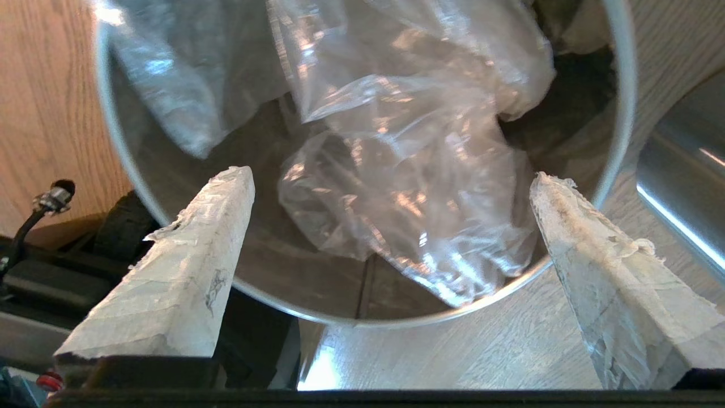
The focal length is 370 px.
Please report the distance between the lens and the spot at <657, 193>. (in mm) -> 429 mm.
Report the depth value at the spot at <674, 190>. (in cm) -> 40.0 cm.
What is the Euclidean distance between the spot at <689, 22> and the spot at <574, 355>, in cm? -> 54.7 cm.
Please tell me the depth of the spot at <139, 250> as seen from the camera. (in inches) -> 17.7 in.
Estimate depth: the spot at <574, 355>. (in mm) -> 659 mm.
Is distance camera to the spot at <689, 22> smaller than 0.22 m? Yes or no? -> No.
